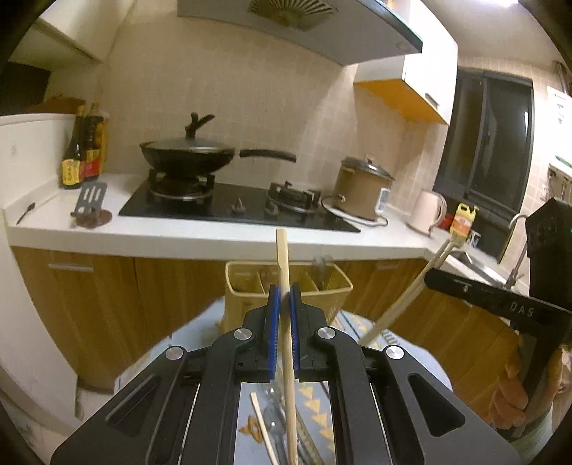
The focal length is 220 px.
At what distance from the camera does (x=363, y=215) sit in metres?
0.925

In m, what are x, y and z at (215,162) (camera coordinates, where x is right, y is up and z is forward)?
(-0.200, 0.213, 0.579)

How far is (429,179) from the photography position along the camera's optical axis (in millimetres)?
1258

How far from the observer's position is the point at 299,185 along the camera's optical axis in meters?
1.121

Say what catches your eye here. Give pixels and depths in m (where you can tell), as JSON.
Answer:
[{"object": "single wooden chopstick", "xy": [284, 258]}, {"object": "yellow slotted utensil holder", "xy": [247, 286], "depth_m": 0.333}, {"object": "blue patterned cloth", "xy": [200, 333], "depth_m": 0.338}]

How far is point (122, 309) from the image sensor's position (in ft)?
1.368

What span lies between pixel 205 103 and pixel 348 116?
2.449 feet

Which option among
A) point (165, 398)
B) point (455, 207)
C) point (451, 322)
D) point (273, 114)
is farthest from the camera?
point (455, 207)

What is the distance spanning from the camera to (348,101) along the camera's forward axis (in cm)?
100.1

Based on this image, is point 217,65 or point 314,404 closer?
point 314,404

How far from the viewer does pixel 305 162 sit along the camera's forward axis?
3.530 feet

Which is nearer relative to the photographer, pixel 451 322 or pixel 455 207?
pixel 451 322

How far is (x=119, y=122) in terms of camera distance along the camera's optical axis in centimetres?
62.8

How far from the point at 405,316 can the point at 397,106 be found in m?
1.196

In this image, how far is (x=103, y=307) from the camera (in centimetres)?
38.8

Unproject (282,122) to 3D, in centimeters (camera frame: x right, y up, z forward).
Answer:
(-1.3, 54.0, 93.5)

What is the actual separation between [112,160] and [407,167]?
1.653 m

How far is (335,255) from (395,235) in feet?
1.350
